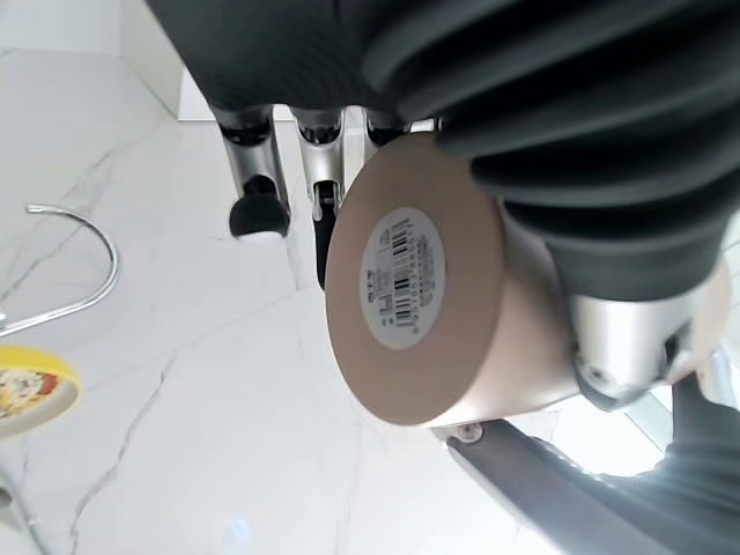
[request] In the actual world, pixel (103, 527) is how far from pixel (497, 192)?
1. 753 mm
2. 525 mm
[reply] 1. 753 mm
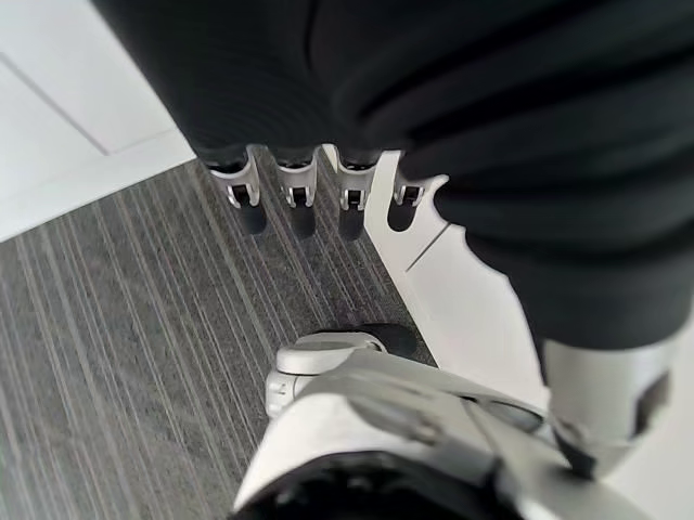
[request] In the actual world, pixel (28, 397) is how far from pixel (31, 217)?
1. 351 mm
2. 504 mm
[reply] 1. 351 mm
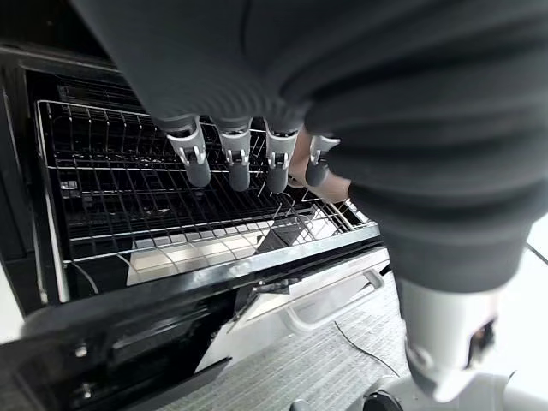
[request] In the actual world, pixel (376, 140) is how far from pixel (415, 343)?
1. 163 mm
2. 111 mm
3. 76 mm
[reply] 3. 76 mm
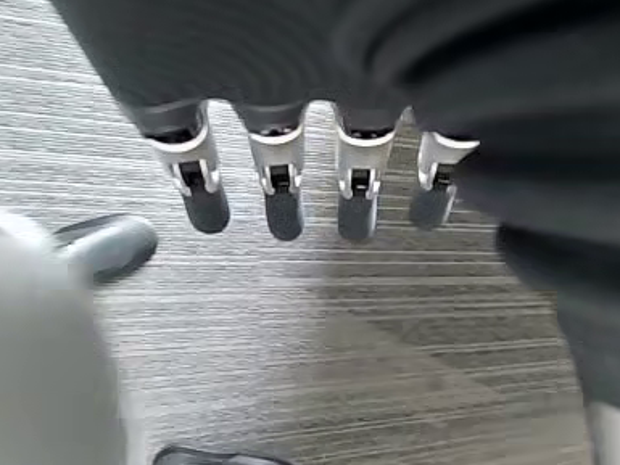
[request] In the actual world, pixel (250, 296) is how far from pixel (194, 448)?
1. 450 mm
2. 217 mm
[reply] 2. 217 mm
